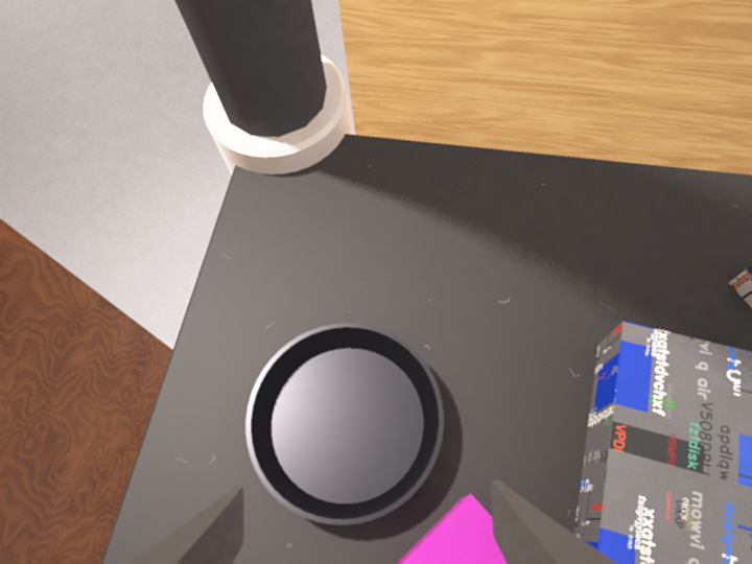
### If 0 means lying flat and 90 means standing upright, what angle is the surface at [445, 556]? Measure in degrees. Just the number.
0

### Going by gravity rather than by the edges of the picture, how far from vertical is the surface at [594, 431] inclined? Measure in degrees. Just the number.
0

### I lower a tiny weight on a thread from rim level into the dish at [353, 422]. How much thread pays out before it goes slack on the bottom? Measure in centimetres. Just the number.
1.4

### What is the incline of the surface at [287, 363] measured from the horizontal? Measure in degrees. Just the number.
62

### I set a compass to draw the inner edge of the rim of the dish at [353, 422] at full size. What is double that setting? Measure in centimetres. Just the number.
8.8

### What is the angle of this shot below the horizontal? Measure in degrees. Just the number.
65

